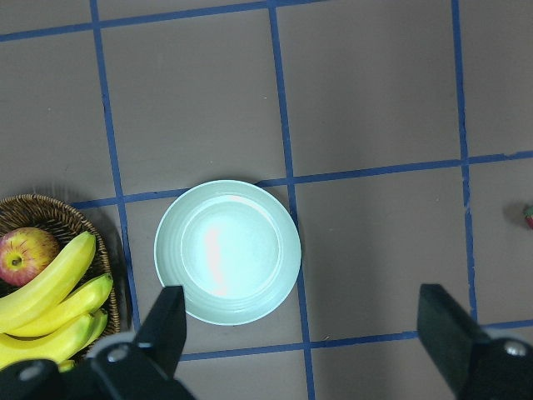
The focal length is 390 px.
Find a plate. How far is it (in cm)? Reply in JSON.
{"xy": [226, 243], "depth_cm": 53.5}
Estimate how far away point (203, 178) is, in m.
0.533
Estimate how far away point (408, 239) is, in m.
0.538
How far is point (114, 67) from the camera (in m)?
0.521
